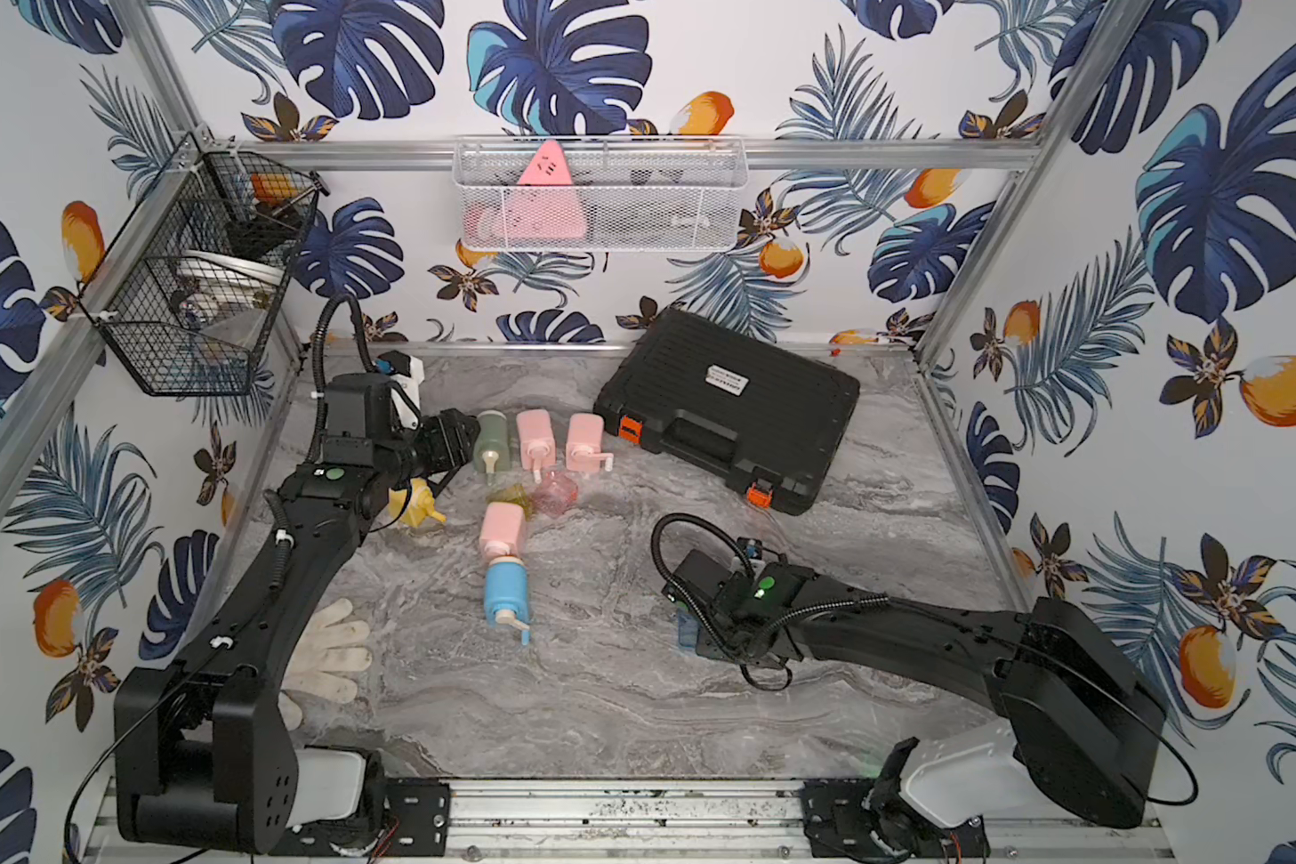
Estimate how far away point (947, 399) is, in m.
1.22
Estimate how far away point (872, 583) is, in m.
0.95
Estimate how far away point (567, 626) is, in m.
0.91
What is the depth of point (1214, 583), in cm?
69.0
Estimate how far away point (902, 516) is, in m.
1.02
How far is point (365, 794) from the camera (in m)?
0.66
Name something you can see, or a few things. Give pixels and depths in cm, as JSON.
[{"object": "black plastic tool case", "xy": [791, 420], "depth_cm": 104.9}]
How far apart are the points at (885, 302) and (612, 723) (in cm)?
87.8
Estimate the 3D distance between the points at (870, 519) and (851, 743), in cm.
34.0
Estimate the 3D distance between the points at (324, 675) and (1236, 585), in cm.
102.7
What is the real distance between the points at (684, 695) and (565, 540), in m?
0.27
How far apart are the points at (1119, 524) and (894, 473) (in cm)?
30.1
